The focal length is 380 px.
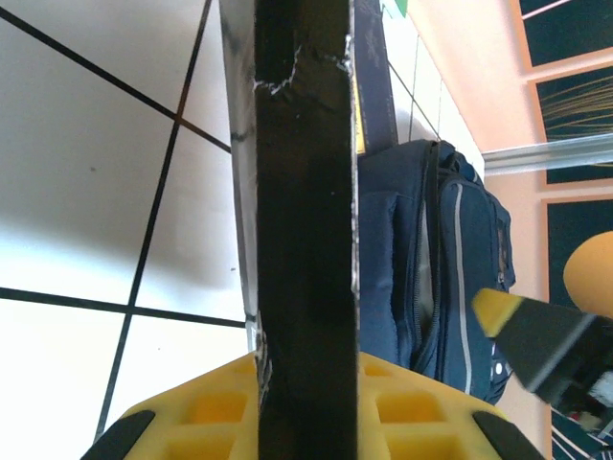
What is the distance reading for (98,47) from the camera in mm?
168

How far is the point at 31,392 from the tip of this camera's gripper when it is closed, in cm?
12.0

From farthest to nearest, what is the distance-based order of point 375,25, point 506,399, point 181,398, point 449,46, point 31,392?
point 506,399 → point 449,46 → point 375,25 → point 31,392 → point 181,398

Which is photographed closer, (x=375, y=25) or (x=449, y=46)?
(x=375, y=25)

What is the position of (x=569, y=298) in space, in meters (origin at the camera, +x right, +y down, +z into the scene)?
(0.504, 0.126, 0.713)

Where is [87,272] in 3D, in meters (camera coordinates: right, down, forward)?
(-0.093, 0.017, 0.161)

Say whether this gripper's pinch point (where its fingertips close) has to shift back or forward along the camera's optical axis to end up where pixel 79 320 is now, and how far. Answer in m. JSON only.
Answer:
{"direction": "forward", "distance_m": 0.064}

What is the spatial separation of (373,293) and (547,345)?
0.355ft

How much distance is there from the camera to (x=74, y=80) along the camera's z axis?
159mm

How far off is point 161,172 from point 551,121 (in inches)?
30.17

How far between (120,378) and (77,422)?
0.88 inches

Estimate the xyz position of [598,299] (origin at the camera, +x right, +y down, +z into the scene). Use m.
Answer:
(0.539, 0.123, 0.689)

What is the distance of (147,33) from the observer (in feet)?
0.615

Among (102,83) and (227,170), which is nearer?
(102,83)

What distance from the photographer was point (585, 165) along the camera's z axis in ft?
2.492

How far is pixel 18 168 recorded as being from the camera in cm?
14.3

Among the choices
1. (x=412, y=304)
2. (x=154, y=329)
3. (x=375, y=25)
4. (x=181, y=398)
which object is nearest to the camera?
(x=181, y=398)

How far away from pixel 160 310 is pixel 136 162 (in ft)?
0.240

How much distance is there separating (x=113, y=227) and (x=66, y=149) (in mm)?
37

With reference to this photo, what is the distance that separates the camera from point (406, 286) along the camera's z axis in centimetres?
27.0

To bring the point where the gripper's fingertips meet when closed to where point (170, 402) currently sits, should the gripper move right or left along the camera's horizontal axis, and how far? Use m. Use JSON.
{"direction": "left", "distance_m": 0.025}

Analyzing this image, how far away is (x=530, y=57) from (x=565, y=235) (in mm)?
373

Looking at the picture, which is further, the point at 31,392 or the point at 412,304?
the point at 412,304

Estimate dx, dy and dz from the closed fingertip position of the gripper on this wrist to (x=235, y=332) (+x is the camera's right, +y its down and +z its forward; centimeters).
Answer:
(-4.3, 2.6, 13.4)

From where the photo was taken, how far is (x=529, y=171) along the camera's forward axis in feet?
2.671

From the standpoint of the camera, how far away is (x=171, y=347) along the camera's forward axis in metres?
0.192

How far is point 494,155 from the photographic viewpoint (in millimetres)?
840
